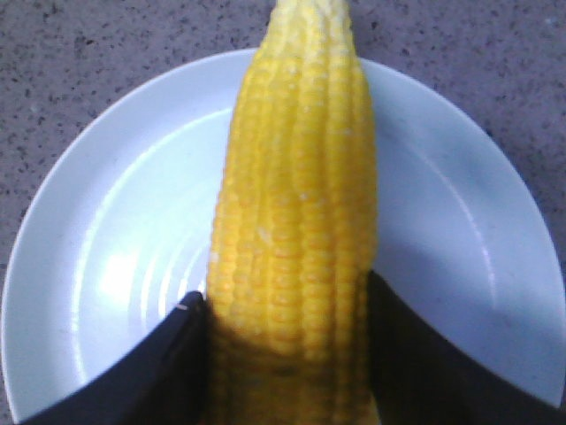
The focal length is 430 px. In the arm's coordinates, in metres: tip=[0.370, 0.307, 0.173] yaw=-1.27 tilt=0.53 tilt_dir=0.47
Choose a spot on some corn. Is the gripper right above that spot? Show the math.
Corn: at (297, 240)
Spot straight below the gripper: (291, 321)
Offset right in the image ≈ 0.004 m
Offset up in the image ≈ 0.020 m
Image right, in the arm's axes = (cos(yaw), sin(yaw)) = (cos(-1.27), sin(-1.27)) = (0.296, -0.955)
Image up, in the arm's axes = (-sin(yaw), cos(yaw)) = (0.955, 0.296)
Move = offset right * image right + offset up * image up = 0.004 * (0.296, -0.955) + 0.020 * (0.955, 0.296) = (0.020, 0.002) m
Goal = tip + move = (0.370, 0.307) + (0.020, 0.002) = (0.390, 0.309) m
Distance to move = sqrt(0.020^2 + 0.002^2) = 0.02010 m
Lined up (within 0.02 m)? 0.02010 >= 0.02, so no
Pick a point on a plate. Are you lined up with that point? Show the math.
Plate: at (106, 265)
Spot straight below the gripper: (291, 321)
Offset right in the image ≈ -0.073 m
Offset up in the image ≈ 0.017 m
Image right, in the arm's axes = (cos(yaw), sin(yaw)) = (cos(-1.27), sin(-1.27)) = (0.296, -0.955)
Image up, in the arm's axes = (-sin(yaw), cos(yaw)) = (0.955, 0.296)
Move = offset right * image right + offset up * image up = -0.073 * (0.296, -0.955) + 0.017 * (0.955, 0.296) = (-0.005, 0.075) m
Goal = tip + move = (0.370, 0.307) + (-0.005, 0.075) = (0.365, 0.382) m
Distance to move = sqrt((-0.005)^2 + 0.075^2) = 0.075 m
Lined up (within 0.02 m)? 0.075 >= 0.02, so no
